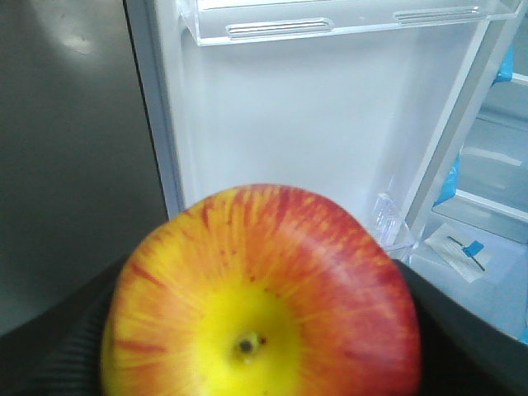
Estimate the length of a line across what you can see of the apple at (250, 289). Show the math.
Real size ≈ 6.3 cm
Edge pixels: (115, 289), (407, 289)
Size in pixels = 407 - 115 = 292 px
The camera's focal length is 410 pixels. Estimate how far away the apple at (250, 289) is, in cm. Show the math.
Distance = focal length · real size / size in pixels = 410 · 6.3 / 292 = 8.8 cm
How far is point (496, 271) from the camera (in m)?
1.01
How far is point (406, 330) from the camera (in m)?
0.08
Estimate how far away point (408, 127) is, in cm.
49.9
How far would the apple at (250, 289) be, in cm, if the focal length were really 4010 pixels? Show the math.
Distance = focal length · real size / size in pixels = 4010 · 6.3 / 292 = 86.5 cm
